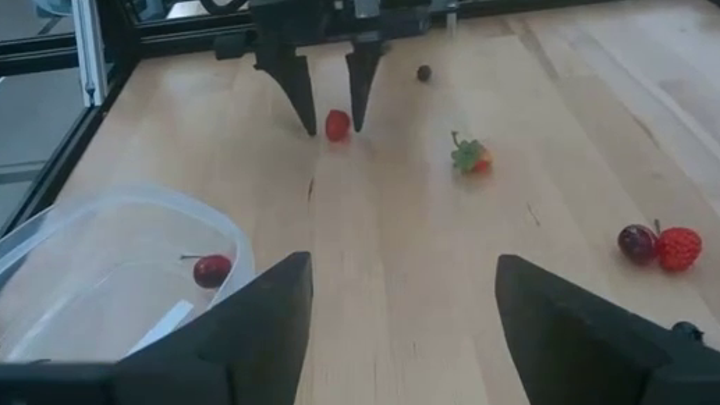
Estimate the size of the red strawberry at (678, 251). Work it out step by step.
Physical size ~ 2.7 cm
Edge pixels: (678, 227), (678, 270)
Size in pixels = 270 - 227 = 43 px
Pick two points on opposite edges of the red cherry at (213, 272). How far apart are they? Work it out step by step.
Physical size ~ 2.4 cm
Edge pixels: (194, 272), (229, 272)
Size in pixels = 229 - 194 = 35 px
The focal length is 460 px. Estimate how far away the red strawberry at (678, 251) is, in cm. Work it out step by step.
Depth = focal length * physical size / size in pixels = 460 * 2.7 / 43 = 28.9 cm
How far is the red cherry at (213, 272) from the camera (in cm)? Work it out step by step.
Depth = focal length * physical size / size in pixels = 460 * 2.4 / 35 = 31.5 cm
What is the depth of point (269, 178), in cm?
39.2
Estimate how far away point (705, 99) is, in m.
0.409
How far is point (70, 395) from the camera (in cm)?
3.5
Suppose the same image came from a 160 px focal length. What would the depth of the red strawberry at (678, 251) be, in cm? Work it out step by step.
Depth = focal length * physical size / size in pixels = 160 * 2.7 / 43 = 10.0 cm
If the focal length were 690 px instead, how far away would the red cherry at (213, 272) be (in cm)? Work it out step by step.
Depth = focal length * physical size / size in pixels = 690 * 2.4 / 35 = 47.3 cm
